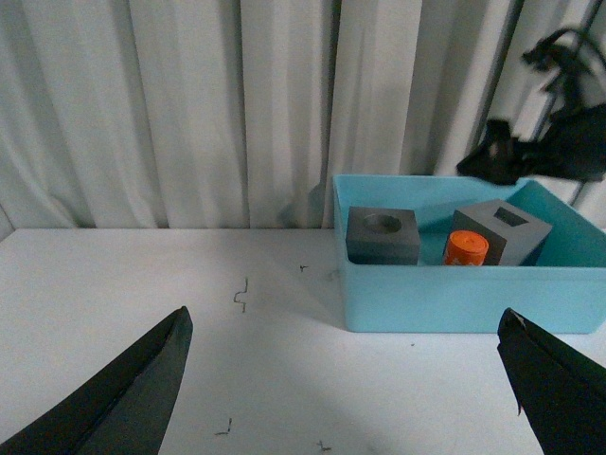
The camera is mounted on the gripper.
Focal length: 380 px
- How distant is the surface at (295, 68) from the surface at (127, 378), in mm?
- roughly 475 mm
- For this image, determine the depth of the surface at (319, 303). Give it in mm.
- roughly 485 mm
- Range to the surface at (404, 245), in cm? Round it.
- roughly 44 cm
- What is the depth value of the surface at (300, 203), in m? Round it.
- roughly 0.60 m
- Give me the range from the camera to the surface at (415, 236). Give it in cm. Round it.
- roughly 45 cm
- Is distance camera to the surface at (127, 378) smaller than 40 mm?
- nope
